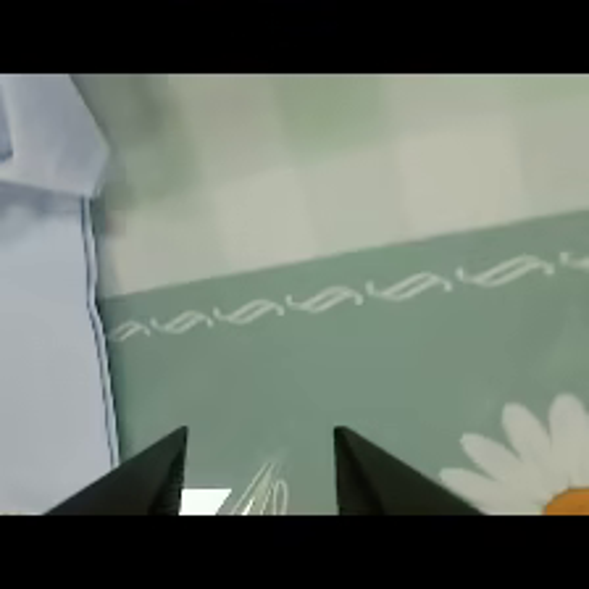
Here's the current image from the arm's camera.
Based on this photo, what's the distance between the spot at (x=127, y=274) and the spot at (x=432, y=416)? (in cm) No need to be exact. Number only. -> 16
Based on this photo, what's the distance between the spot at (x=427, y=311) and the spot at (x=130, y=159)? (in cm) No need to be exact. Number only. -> 15
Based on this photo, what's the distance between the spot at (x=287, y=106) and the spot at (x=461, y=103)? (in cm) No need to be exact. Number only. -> 7
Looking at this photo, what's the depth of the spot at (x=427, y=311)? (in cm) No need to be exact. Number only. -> 25
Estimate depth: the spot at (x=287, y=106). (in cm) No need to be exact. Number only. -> 24
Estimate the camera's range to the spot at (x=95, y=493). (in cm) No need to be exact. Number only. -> 14
